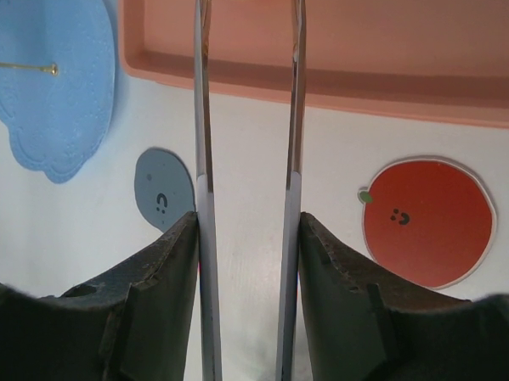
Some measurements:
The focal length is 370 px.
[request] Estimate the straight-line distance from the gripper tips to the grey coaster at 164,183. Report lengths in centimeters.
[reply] around 22.9 centimetres
